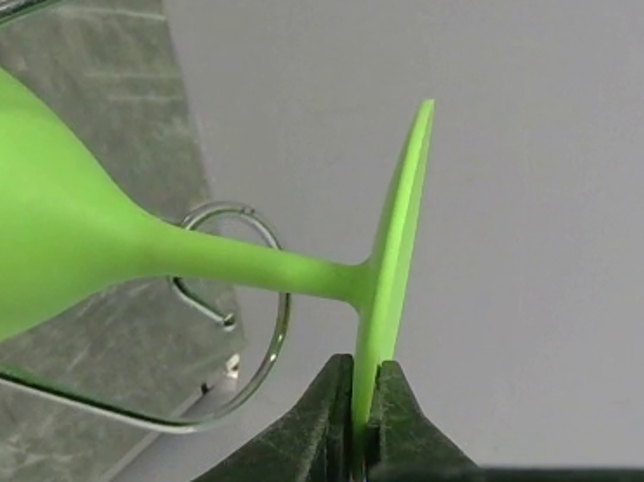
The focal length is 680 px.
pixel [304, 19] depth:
49.5cm
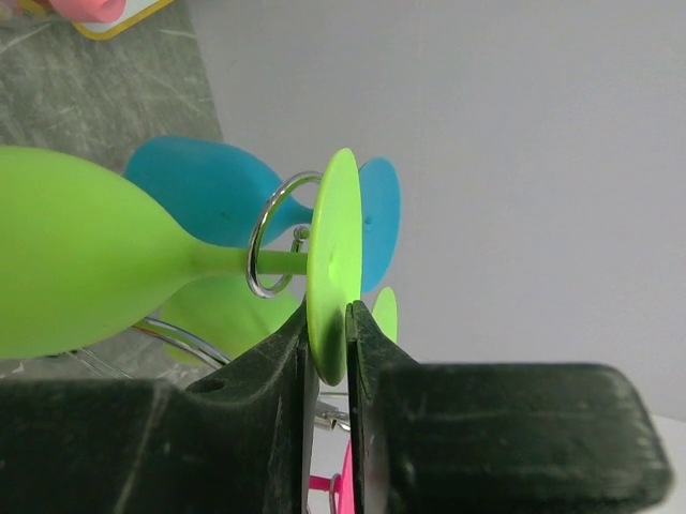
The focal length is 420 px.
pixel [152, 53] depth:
48.2cm
